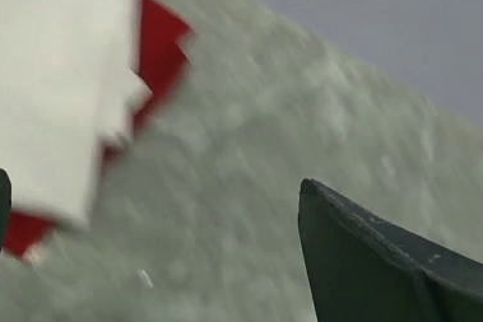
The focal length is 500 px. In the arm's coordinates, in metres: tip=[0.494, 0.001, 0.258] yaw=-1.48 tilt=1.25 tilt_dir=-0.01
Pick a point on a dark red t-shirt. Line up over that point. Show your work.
Dark red t-shirt: pixel (165, 50)
Spot straight below the gripper: (63, 259)
Gap right in the picture ~ 0.056 m
Gap up in the picture ~ 0.153 m
Picture right, in the arm's axes = (cos(yaw), sin(yaw)) = (cos(-1.48), sin(-1.48)) = (0.091, -0.996)
Picture up, in the arm's axes = (-sin(yaw), cos(yaw)) = (0.996, 0.091)
Move = gap right * picture right + gap up * picture up = 0.056 * (0.091, -0.996) + 0.153 * (0.996, 0.091) = (0.157, -0.042) m
New position = tip + move = (0.494, 0.001) + (0.157, -0.042) = (0.651, -0.041) m
Length of the move = sqrt(0.157**2 + (-0.042)**2) = 0.163 m
Lined up before the move (within 0.02 m)? 0.163 >= 0.02, so no
